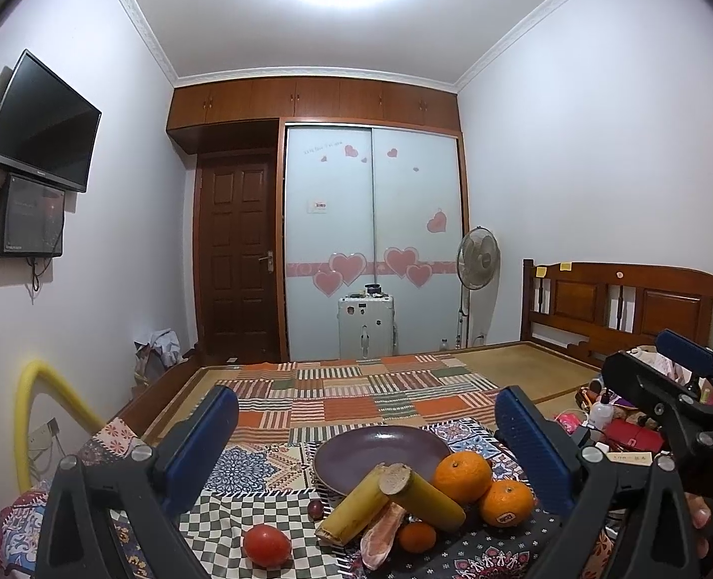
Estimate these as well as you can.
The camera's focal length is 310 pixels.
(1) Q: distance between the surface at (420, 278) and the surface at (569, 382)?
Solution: Looks like 5ft.
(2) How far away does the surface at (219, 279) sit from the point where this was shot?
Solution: 9ft, roughly.
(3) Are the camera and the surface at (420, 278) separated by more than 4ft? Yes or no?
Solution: yes
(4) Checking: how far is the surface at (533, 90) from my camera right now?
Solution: The surface at (533, 90) sits about 5ft away.
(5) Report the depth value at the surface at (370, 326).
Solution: Approximately 7ft.
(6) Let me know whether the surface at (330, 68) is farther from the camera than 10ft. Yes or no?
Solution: no
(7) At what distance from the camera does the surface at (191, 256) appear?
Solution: It's 9ft away.
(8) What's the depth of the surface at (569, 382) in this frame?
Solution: Around 3ft.
